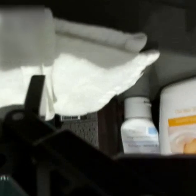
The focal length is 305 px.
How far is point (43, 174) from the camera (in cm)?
9.5
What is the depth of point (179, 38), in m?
0.217
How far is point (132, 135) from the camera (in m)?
0.322
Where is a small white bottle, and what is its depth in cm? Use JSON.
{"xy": [139, 130], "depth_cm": 32.2}
